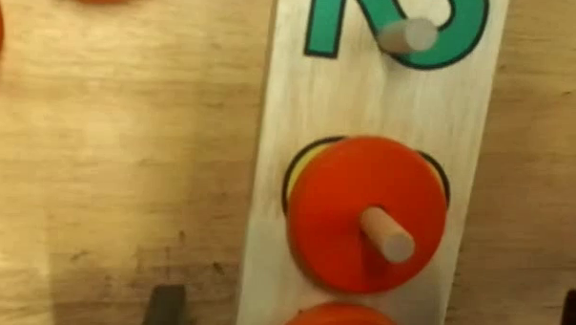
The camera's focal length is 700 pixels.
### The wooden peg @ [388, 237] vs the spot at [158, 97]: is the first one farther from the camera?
no

